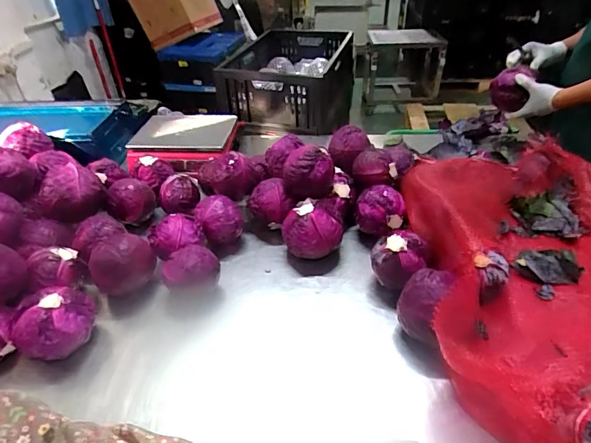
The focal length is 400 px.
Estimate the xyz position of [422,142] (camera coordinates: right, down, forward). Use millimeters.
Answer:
(404, -250, 1274)

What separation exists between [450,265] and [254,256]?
445 mm

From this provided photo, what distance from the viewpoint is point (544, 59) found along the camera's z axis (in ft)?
3.960

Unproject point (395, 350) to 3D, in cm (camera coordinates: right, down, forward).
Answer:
(18.6, 24.0, 74.5)

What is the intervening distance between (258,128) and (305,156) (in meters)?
0.634

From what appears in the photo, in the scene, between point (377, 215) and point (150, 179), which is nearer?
point (377, 215)

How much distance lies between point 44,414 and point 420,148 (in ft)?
3.887

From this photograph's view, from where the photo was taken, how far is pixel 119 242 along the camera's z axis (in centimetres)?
81.9

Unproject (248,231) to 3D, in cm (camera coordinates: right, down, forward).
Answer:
(-11.8, 2.4, 101.3)

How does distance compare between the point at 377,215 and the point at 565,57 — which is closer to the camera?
the point at 377,215

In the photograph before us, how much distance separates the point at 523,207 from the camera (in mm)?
984

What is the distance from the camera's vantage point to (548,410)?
0.502 m

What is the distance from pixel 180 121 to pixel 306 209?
68.5cm

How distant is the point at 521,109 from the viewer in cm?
117.1

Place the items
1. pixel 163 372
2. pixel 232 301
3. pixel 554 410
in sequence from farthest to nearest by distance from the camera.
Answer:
pixel 232 301, pixel 163 372, pixel 554 410

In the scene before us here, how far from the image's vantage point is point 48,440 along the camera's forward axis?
1.072 ft

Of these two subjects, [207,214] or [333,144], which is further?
[333,144]

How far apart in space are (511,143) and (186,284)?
1045mm

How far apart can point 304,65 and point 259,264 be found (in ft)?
3.600

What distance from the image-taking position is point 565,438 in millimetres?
490

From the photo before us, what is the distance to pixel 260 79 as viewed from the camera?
1379 millimetres

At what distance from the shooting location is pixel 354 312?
0.814 metres

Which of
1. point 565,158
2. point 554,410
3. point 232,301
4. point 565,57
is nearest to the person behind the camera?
point 554,410
